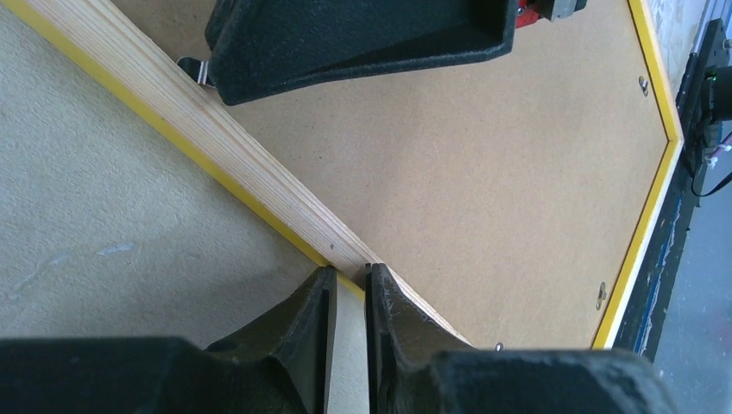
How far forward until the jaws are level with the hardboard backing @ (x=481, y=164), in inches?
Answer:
Counting only the direction the gripper points, the hardboard backing @ (x=481, y=164) is ahead of the jaw tips by 2.9 inches.
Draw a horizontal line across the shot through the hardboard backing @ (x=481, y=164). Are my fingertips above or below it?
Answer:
In the shot, the fingertips are below the hardboard backing @ (x=481, y=164).
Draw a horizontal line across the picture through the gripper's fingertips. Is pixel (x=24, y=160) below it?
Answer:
No.
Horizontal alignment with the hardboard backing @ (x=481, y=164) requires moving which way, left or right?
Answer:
Measured against the claw, the hardboard backing @ (x=481, y=164) lies right.
